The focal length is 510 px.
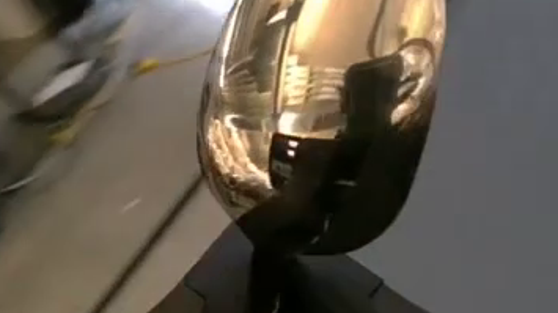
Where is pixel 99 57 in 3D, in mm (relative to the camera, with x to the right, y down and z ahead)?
(-1245, -690, 3404)

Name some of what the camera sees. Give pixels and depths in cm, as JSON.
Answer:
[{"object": "spoon", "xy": [324, 82], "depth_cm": 7.8}]

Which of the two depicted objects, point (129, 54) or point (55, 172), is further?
point (129, 54)

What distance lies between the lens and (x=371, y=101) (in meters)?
0.077

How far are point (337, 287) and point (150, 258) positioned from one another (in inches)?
71.98

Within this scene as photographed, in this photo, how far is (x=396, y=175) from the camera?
0.083 metres

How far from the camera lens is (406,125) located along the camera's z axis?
0.080 m

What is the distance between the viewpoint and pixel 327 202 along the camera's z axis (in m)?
0.080

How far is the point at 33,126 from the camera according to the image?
3012 mm

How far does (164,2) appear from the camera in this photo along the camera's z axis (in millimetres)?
3690

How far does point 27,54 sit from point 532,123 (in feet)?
12.405

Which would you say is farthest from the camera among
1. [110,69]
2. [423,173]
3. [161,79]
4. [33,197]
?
[110,69]

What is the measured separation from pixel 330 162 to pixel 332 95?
0.010 meters

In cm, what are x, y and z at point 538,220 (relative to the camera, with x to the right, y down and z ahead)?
(15.8, 3.9, 33.4)

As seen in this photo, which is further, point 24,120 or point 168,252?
point 24,120

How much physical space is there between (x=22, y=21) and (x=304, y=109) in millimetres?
3997

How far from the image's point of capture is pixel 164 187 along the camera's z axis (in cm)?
207.8

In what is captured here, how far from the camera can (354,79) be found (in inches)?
3.05
